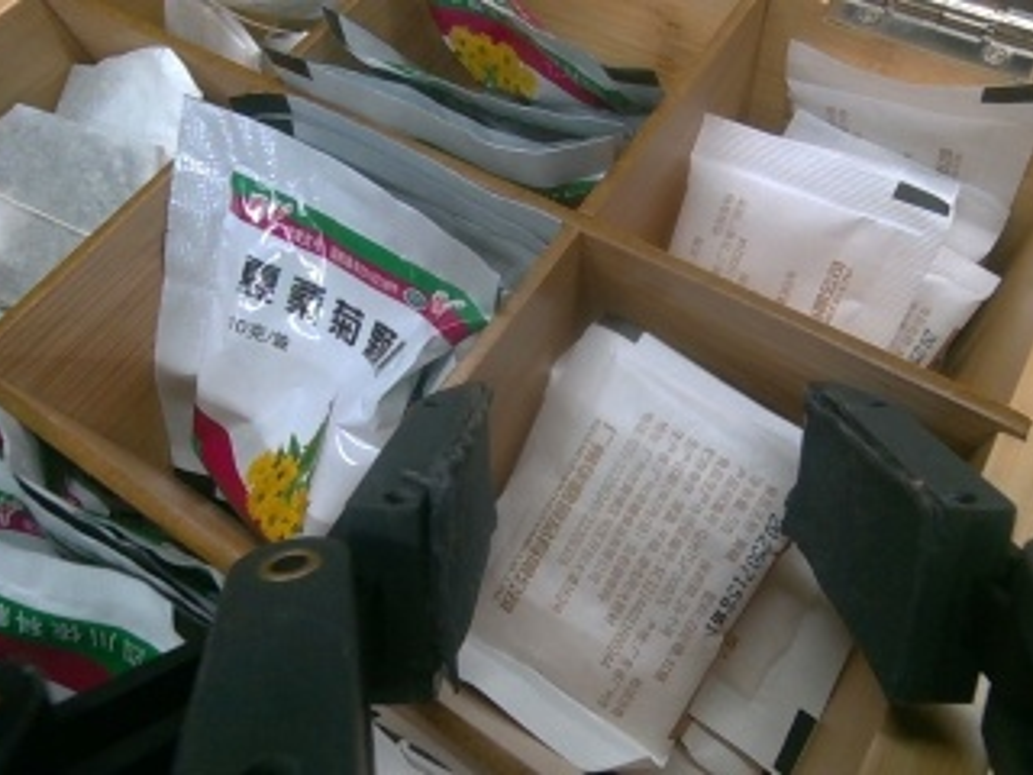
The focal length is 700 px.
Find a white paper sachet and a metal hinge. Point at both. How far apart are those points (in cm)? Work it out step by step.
White paper sachet: pixel (815, 230), depth ≈ 13.2 cm
Metal hinge: pixel (1008, 40), depth ≈ 12.6 cm
Gap across the image ≈ 4.7 cm
Depth gap = 13.2 − 12.6 = 0.6 cm
Distance = √(gap across the image² + depth gap²) = √(4.7² + 0.6²) = 4.7 cm
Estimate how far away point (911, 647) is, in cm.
6.8
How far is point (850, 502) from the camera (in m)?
0.078
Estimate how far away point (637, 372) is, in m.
0.114
